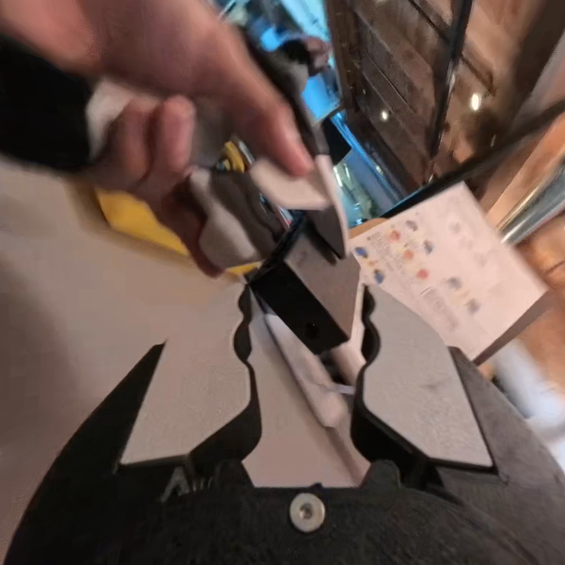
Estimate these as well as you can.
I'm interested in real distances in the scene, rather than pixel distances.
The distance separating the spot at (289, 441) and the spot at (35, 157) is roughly 35.4 cm.
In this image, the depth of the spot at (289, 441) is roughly 35.3 cm.
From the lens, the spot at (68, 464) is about 6.1 cm away.
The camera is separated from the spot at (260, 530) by 4.5 cm.
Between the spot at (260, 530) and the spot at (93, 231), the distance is 31.0 cm.
